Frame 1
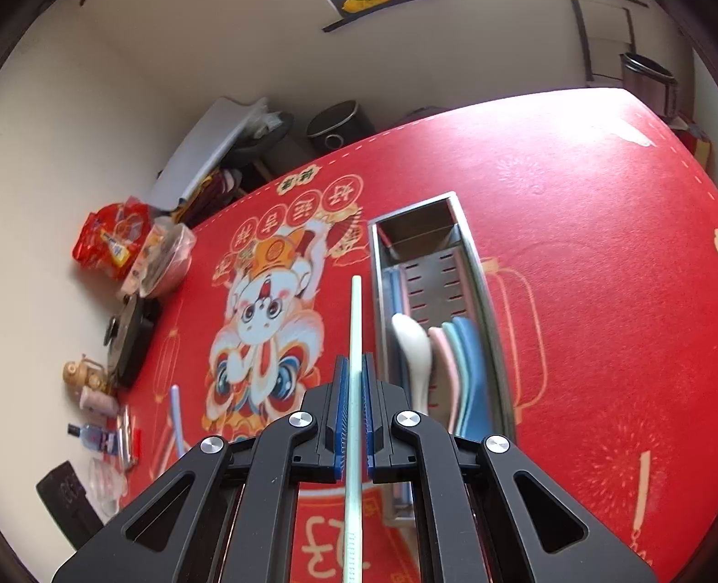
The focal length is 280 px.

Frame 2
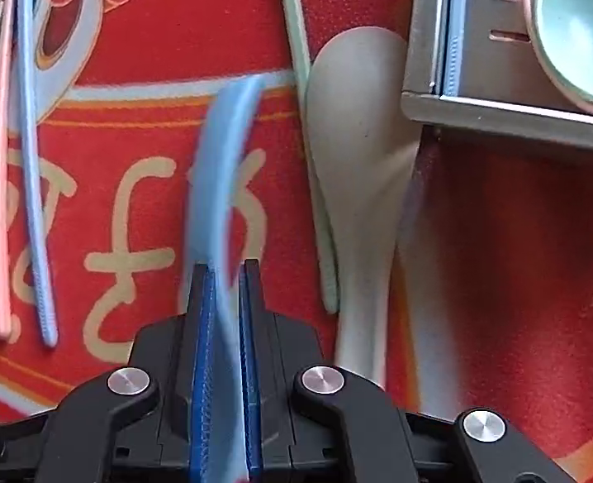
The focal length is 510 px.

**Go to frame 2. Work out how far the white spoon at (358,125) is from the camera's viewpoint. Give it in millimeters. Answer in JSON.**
{"value_mm": 140}

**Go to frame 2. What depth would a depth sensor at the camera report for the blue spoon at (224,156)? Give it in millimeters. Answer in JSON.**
{"value_mm": 158}

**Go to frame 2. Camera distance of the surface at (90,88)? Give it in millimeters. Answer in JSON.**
{"value_mm": 189}

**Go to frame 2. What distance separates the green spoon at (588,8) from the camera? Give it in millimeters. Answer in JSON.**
{"value_mm": 118}

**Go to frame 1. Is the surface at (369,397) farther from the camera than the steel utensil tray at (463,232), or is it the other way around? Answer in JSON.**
{"value": "steel utensil tray at (463,232)"}

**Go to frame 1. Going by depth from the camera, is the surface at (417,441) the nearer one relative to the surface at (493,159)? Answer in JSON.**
{"value": true}

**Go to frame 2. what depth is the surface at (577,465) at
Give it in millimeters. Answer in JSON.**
{"value_mm": 129}

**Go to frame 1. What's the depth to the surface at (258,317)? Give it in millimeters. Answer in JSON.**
{"value_mm": 375}

